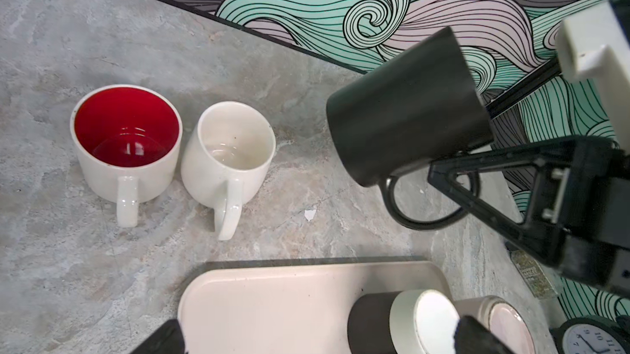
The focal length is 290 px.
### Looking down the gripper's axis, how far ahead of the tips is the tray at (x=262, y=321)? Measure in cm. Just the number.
14.6

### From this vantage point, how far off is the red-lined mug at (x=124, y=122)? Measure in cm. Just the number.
29.8

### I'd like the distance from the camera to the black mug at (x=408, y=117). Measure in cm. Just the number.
18.6

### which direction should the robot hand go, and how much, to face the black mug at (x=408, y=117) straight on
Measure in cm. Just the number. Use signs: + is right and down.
[6.0, -3.0]

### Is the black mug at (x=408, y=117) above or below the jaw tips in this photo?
above

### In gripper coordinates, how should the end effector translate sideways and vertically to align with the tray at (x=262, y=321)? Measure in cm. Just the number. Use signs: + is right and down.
[-5.7, 19.0]

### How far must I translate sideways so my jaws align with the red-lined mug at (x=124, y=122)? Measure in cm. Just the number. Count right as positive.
-19.6

